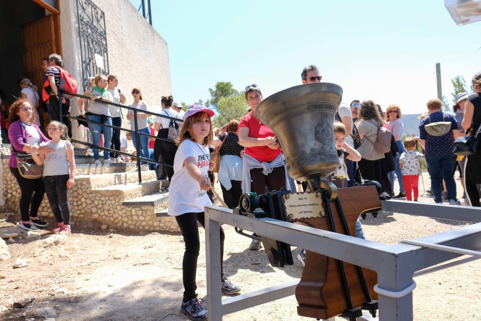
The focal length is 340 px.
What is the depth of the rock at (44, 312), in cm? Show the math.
Edges: (32, 313), (57, 313)
Real size: about 19.0 cm
Apparent size = 57 - 32 = 25 px
Distance from the camera = focal length * real size / apparent size = 340 * 19.0 / 25 = 258.4 cm
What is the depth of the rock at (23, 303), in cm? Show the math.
Edges: (13, 306), (34, 299)
Real size: about 18.5 cm
Apparent size = sqrt((34 - 13)^2 + (306 - 299)^2) = 22 px
Distance from the camera = focal length * real size / apparent size = 340 * 18.5 / 22 = 285.9 cm
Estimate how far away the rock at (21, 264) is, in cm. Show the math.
Edges: (12, 264), (27, 264)
Real size: about 15.6 cm
Apparent size = 27 - 12 = 15 px
Distance from the camera = focal length * real size / apparent size = 340 * 15.6 / 15 = 353.6 cm
